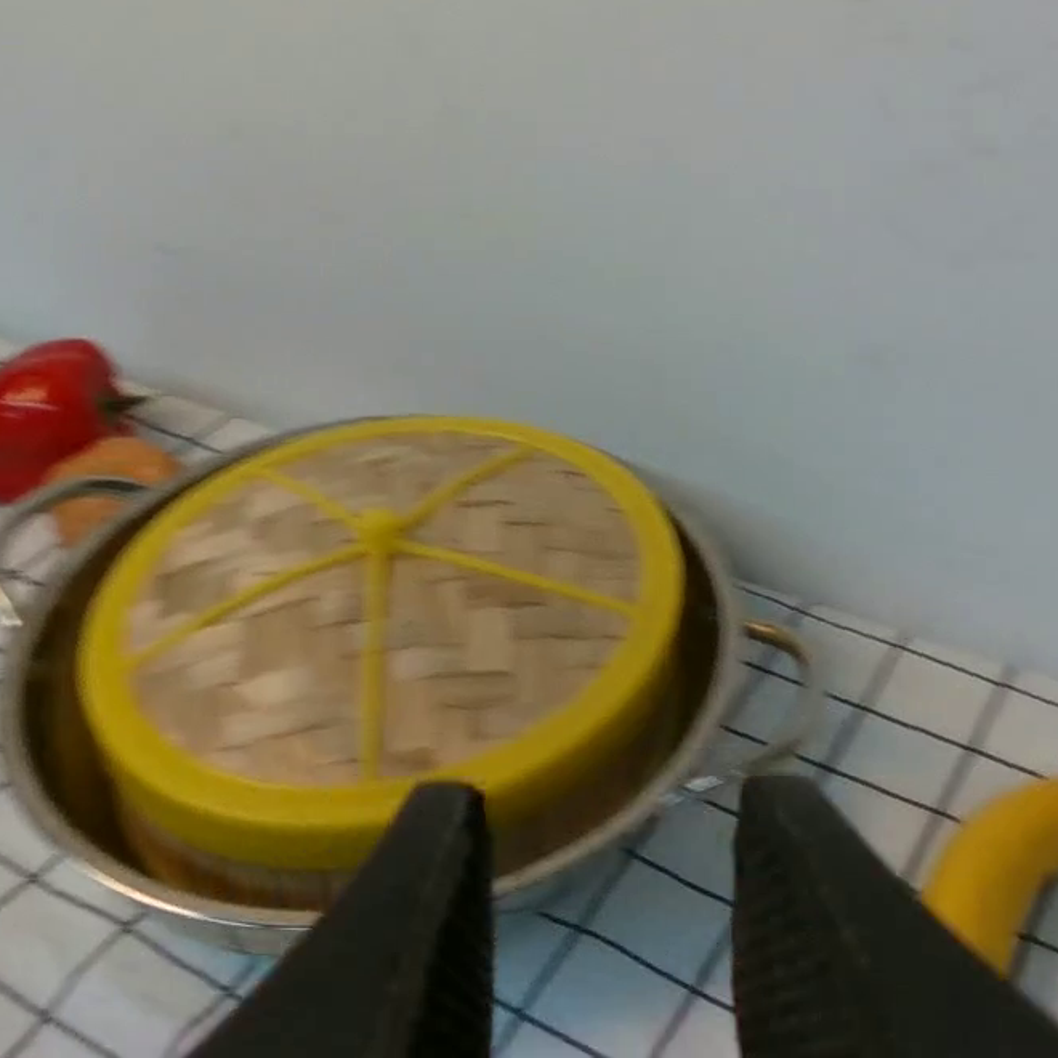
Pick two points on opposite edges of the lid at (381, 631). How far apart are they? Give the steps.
Real span: about 22.2 cm
Edges: (91, 728), (675, 534)
Span in pixels = sqrt((675 - 91)^2 + (728 - 534)^2) = 615 px
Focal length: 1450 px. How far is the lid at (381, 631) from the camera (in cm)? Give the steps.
Depth = focal length * real span / span in pixels = 1450 * 22.2 / 615 = 52.3 cm
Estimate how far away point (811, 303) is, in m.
0.593
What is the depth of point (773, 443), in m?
0.643
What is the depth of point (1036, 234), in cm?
53.2
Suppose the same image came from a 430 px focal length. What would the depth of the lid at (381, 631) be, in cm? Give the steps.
Depth = focal length * real span / span in pixels = 430 * 22.2 / 615 = 15.5 cm
